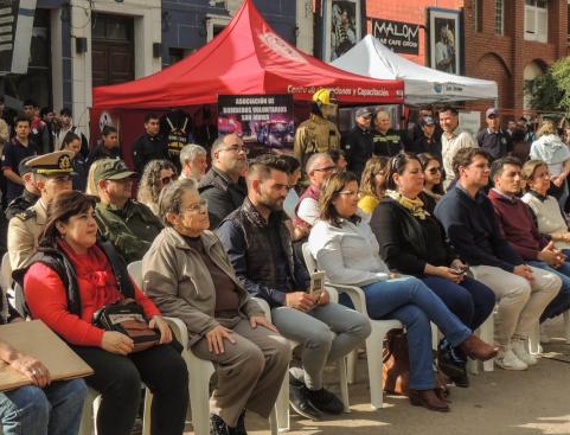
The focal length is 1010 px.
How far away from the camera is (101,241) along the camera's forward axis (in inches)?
193

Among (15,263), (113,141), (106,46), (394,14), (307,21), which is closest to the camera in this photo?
(15,263)

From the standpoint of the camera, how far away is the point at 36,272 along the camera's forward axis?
14.9ft

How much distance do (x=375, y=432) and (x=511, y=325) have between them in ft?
6.52

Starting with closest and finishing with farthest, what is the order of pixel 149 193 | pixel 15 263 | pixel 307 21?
pixel 15 263 → pixel 149 193 → pixel 307 21

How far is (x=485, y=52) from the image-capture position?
32429 millimetres

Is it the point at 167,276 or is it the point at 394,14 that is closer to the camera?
the point at 167,276

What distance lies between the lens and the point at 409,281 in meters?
6.17

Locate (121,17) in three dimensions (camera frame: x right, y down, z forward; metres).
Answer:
(-2.75, -3.36, 16.82)

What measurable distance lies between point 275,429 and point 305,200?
83.5 inches

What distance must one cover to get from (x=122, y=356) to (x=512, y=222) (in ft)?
13.6

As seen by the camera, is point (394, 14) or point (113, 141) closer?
point (113, 141)

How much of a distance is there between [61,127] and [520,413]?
995 cm

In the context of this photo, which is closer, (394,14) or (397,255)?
(397,255)

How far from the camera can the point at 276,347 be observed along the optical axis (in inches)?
202

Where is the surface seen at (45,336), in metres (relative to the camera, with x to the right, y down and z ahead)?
(-1.03, 0.51, 4.29)

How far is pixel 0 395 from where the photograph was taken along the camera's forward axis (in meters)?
3.97

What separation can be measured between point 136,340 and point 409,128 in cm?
1087

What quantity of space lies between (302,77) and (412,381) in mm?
6288

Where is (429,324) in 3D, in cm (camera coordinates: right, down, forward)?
(87, 64, 609)

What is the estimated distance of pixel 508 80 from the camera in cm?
3375

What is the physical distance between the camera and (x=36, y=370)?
13.3ft

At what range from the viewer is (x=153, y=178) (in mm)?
7154
